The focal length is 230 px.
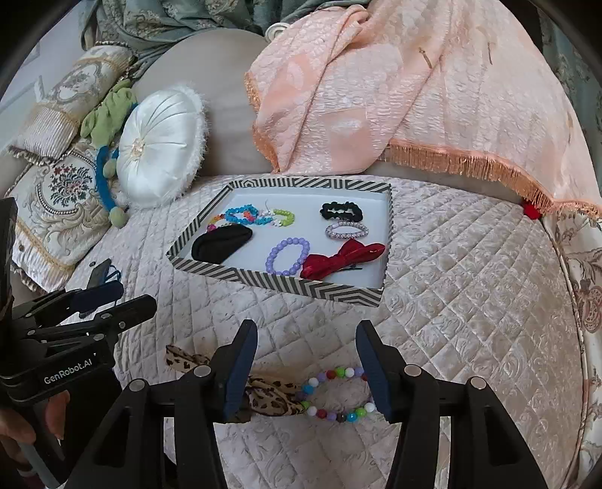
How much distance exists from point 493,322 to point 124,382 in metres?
0.50

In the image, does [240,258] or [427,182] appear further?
[427,182]

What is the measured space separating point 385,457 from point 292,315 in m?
0.19

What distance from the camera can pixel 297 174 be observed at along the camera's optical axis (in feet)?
1.70

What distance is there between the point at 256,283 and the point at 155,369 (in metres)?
0.18

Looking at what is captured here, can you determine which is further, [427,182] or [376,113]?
[427,182]

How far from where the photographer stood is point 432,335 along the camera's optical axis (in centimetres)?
21.9

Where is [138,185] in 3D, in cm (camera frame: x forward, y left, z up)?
(50.5, 46.6, 23.2)

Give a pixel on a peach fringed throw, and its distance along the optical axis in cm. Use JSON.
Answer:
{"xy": [414, 112], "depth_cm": 32.7}

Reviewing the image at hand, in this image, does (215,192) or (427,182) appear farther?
(215,192)

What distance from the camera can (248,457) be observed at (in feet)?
0.53

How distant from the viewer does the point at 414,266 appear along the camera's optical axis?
28.8 cm

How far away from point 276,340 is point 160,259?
30.3 centimetres

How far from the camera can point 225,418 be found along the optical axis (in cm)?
6.3

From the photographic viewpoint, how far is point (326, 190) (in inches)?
16.26

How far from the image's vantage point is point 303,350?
0.24m

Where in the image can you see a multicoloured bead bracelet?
[337,395]

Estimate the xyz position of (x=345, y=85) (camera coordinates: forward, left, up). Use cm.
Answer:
(36.0, -8.6, 36.9)

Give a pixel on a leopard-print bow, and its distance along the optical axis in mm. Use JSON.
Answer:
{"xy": [269, 399], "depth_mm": 158}

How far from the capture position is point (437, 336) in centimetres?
21.7
